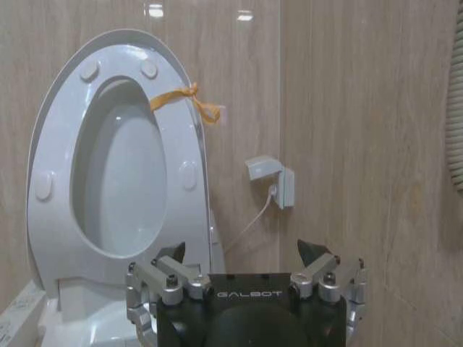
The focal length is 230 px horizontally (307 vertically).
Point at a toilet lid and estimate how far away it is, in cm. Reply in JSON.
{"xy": [118, 178], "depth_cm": 56.1}
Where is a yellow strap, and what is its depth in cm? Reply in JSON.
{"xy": [156, 104], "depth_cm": 51.2}
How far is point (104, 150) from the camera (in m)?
0.55
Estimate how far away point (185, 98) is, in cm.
52.6
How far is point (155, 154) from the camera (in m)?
0.57
